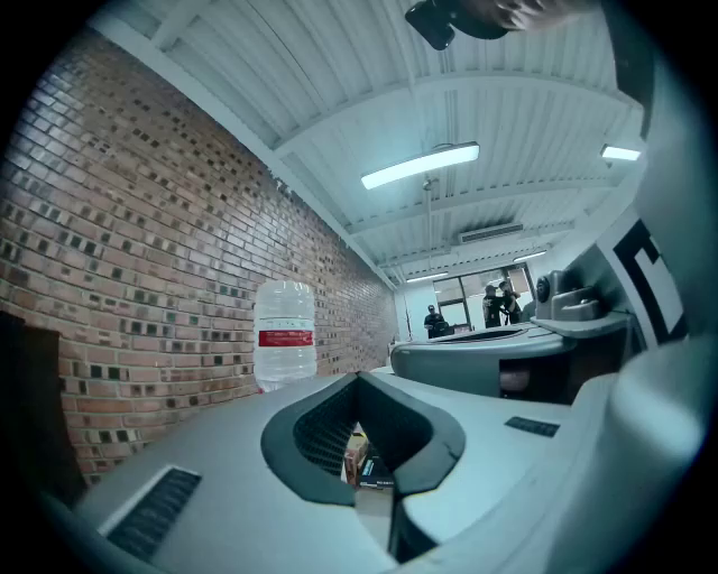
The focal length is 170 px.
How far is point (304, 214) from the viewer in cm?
162.0

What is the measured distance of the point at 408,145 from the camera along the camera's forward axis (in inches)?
60.04

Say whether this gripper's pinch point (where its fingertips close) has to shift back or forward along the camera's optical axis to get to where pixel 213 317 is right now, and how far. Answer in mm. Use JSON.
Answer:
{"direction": "forward", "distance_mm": 562}

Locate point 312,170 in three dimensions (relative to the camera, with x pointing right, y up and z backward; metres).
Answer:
(-0.564, 1.332, -1.753)

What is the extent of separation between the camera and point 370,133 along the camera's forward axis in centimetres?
139.2

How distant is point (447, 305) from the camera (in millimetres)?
4575

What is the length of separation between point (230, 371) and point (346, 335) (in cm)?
136.9

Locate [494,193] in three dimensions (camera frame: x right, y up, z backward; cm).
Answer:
(209.9, 141.0, -205.6)

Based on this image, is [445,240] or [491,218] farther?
[445,240]

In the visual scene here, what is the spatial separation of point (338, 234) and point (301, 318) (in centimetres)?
192.1

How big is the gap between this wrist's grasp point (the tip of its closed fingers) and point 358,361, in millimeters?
2206

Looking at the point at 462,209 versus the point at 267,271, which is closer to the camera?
the point at 267,271

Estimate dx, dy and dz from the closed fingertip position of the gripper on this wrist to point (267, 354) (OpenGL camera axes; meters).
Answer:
(-0.318, -0.188, -0.393)

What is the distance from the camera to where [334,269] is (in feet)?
6.624

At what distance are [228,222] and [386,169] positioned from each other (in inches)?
53.72

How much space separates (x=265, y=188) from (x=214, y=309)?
99.7 centimetres

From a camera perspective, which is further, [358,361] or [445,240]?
[445,240]

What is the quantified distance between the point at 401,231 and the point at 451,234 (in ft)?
3.986

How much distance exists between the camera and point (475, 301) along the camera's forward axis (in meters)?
4.473

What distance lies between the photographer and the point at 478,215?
2.729 meters

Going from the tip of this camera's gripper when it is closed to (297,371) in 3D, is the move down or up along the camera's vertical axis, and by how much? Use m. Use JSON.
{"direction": "down", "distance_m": 0.250}

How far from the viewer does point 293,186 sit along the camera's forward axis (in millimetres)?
1477

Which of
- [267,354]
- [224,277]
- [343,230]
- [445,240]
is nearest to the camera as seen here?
[267,354]

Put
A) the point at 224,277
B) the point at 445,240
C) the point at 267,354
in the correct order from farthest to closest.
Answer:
the point at 445,240 → the point at 224,277 → the point at 267,354

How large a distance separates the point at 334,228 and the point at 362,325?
1.477m

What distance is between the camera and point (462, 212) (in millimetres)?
2648

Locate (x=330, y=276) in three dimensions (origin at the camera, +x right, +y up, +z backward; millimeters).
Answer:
(-335, 77, -1887)
